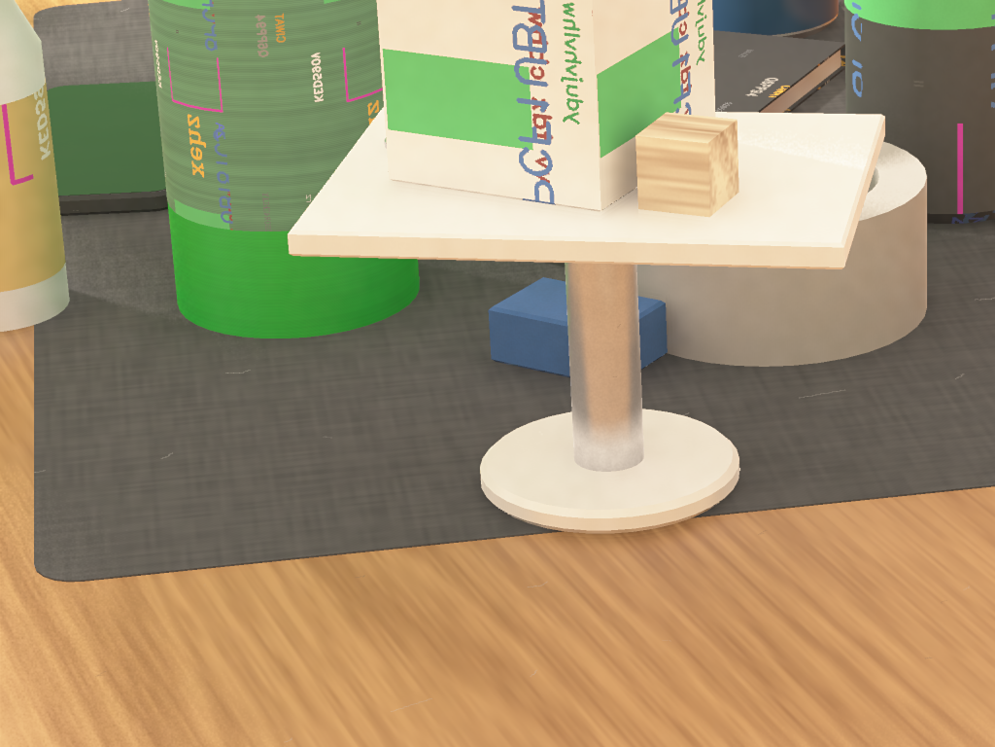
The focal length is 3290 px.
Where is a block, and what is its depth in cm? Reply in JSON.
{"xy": [687, 164], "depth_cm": 94.5}
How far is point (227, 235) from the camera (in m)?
1.145
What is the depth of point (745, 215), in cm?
94.8
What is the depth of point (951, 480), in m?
1.018
